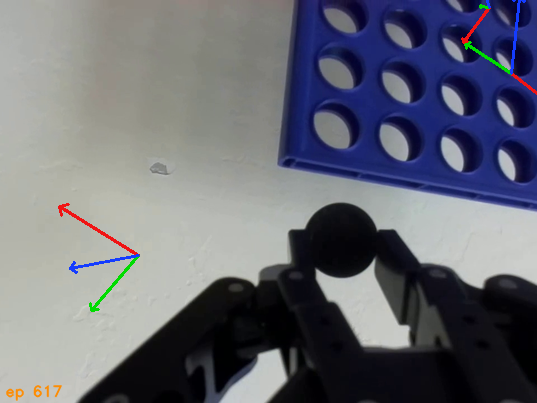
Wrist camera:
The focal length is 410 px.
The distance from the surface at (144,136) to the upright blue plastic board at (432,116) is 19.2 centimetres.
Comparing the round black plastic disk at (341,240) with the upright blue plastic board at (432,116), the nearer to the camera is the round black plastic disk.
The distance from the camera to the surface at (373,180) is 20.4 centimetres.
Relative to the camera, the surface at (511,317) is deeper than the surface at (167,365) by 2.6 centimetres.
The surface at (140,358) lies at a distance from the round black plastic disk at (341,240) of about 9.8 centimetres.
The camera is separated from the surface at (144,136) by 29.3 centimetres.
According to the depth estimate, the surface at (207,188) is 30.0 centimetres from the camera.
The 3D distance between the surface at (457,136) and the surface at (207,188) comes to 16.9 centimetres.
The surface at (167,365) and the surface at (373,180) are 14.5 centimetres apart.
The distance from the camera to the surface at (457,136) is 21.2 centimetres.
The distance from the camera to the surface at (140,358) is 9.0 centimetres.
